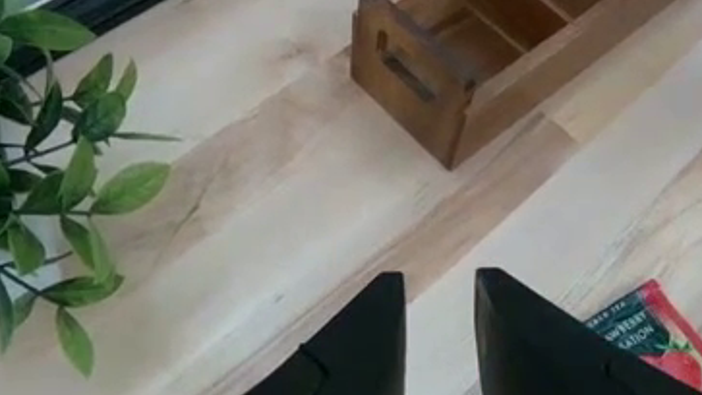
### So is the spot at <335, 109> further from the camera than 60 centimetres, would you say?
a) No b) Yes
a

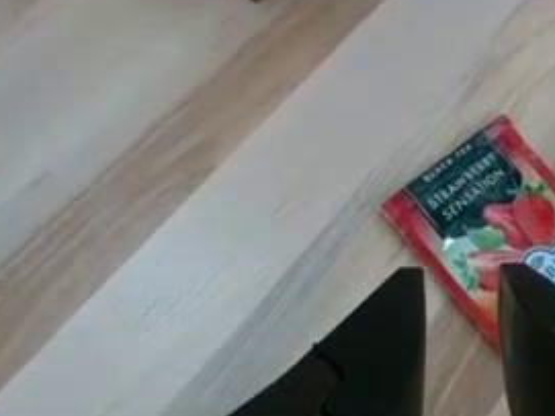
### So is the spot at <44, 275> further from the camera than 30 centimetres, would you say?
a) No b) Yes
a

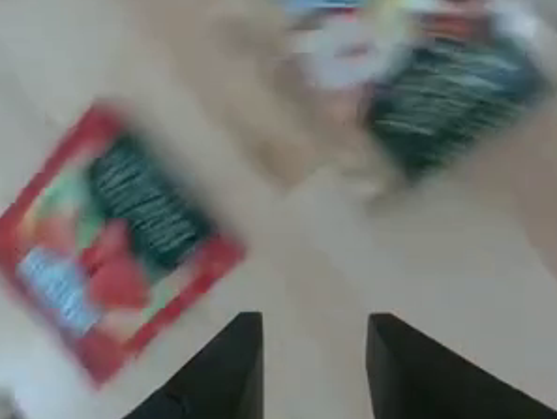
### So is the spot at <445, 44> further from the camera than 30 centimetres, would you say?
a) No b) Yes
a

